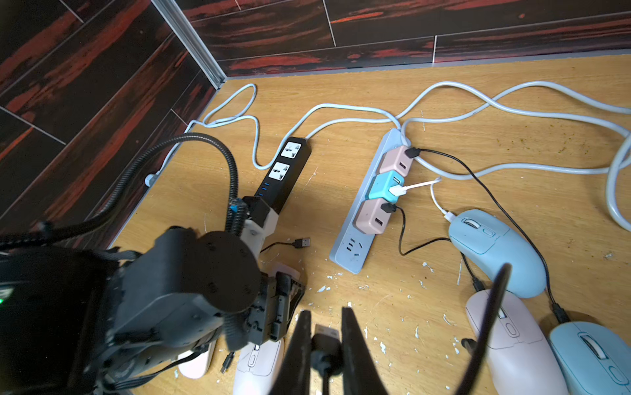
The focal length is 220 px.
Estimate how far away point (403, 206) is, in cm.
35.1
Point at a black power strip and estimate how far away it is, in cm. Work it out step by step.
Pixel: (279, 181)
Edge pixels: (272, 164), (297, 179)
Span in the image = sqrt((297 - 272)**2 + (179 - 164)**2) = 29 px
Real span ~ 5.6 cm
Distance = focal length * real span / span in the image = 220 * 5.6 / 29 = 42.5 cm
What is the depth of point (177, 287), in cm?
12.3
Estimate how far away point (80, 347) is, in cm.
12.4
